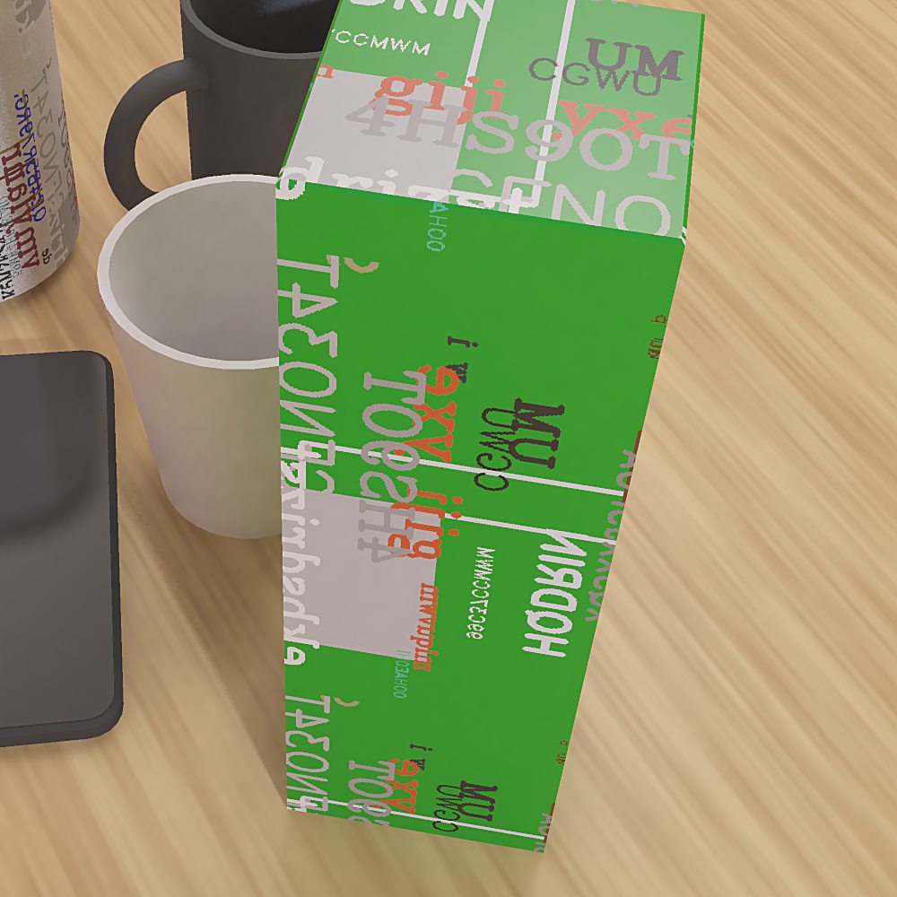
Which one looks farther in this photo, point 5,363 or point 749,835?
point 5,363

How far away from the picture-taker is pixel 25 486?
0.492 meters

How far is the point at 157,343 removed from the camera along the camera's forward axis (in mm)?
426

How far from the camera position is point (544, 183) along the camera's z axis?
0.910 ft

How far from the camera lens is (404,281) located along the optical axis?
0.286 m

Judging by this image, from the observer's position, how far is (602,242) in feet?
0.895

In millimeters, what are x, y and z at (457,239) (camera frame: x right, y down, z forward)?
(2, -35, 277)

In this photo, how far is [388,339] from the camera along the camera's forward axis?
0.976ft

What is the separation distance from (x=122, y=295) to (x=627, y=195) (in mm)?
217

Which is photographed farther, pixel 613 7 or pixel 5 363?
pixel 5 363

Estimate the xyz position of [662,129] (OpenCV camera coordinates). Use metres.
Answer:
(0.038, -0.056, 0.289)

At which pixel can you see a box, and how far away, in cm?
[467,387], 30.4 cm

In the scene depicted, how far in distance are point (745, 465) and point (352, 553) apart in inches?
8.44

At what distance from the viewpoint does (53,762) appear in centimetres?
44.1

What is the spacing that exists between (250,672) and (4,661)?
68mm

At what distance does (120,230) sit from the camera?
0.454 m

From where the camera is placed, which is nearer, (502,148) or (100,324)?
(502,148)

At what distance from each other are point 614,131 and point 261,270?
22.0cm
